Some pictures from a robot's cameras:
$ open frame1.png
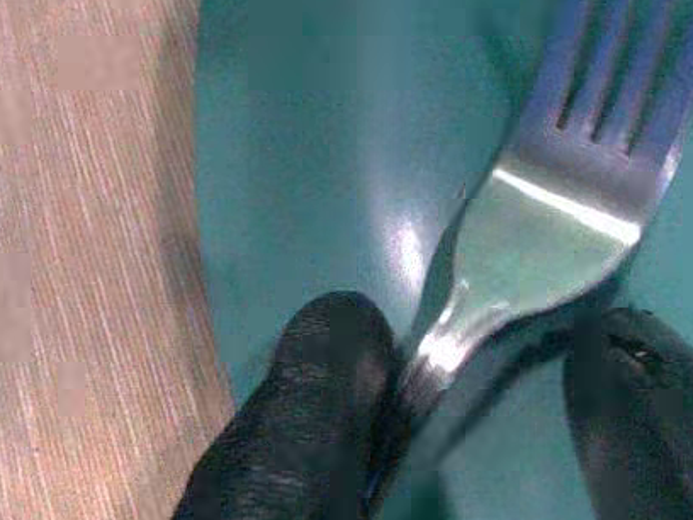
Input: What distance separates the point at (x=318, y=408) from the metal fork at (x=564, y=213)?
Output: 5.3cm.
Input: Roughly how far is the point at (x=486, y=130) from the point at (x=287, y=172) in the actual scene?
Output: 3.3cm.
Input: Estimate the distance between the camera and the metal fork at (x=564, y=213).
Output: 10.2cm.
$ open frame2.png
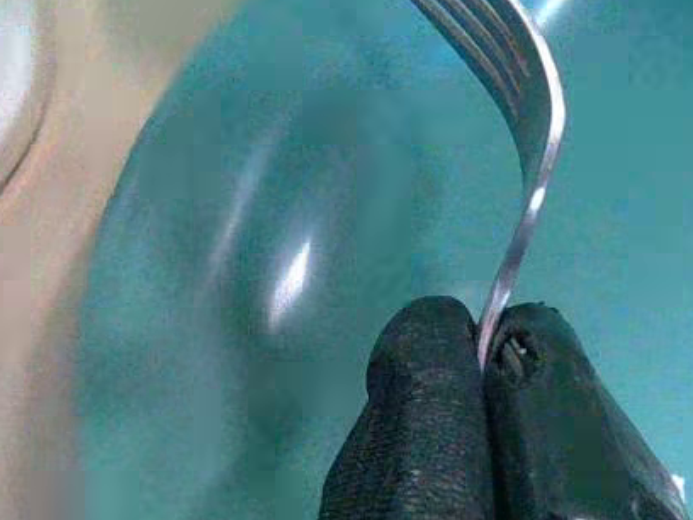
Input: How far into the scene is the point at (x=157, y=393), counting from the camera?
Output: 14.6cm.
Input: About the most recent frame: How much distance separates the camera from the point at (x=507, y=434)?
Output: 6.7cm.
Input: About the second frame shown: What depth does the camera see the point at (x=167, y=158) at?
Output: 16.6cm.
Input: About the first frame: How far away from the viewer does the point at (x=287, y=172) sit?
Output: 11.2cm.
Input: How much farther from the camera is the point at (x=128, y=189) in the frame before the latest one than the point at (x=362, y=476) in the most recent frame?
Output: 7.0cm.
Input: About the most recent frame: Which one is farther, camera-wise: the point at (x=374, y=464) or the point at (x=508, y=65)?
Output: The point at (x=508, y=65).
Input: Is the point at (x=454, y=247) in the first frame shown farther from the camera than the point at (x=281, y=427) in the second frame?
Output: No.
